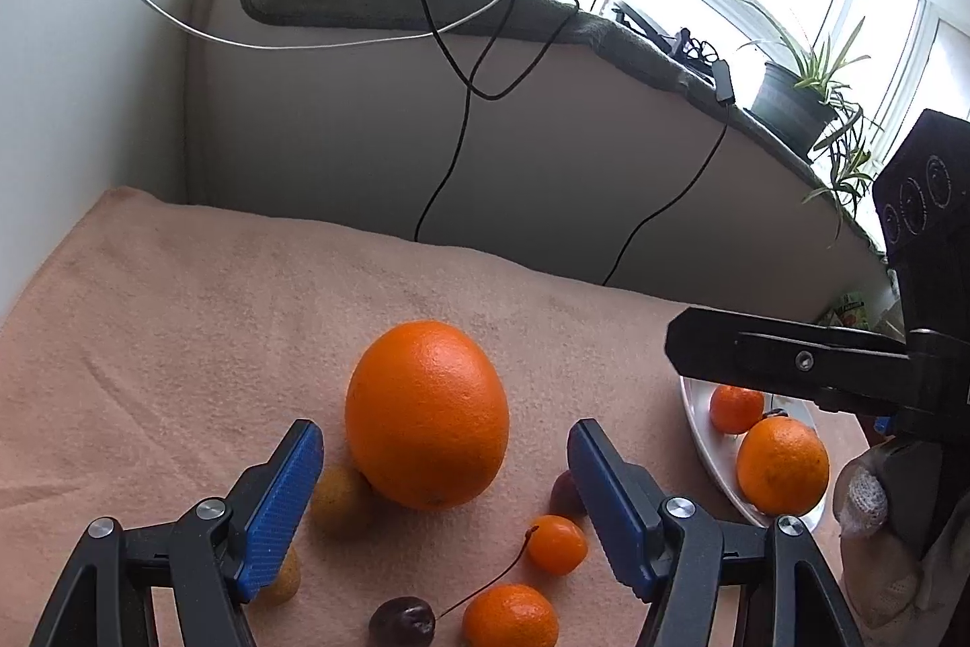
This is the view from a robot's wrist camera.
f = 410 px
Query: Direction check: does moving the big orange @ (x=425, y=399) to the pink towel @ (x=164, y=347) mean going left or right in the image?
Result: left
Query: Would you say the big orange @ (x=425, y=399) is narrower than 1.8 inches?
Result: nope
